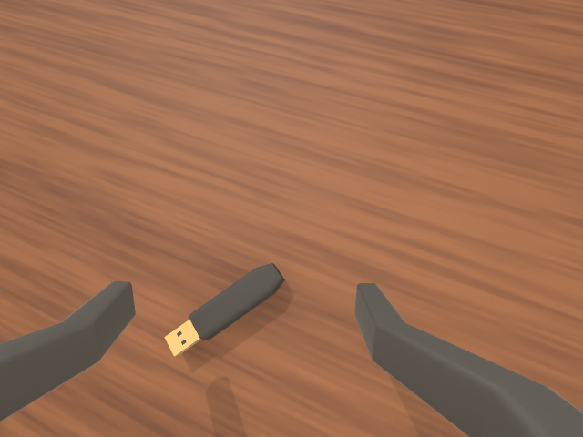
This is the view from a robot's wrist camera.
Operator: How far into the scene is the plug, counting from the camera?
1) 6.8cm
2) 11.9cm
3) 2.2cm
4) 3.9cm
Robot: 2) 11.9cm
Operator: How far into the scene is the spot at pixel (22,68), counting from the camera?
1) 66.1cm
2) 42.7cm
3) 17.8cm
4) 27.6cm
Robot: 3) 17.8cm
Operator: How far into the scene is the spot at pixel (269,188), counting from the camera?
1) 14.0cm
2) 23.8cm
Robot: 1) 14.0cm
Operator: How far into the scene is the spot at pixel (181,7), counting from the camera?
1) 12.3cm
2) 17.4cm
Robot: 2) 17.4cm
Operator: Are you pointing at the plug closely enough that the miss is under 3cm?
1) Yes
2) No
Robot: 1) Yes
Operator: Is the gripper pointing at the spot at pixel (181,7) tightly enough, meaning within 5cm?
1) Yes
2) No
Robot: 2) No
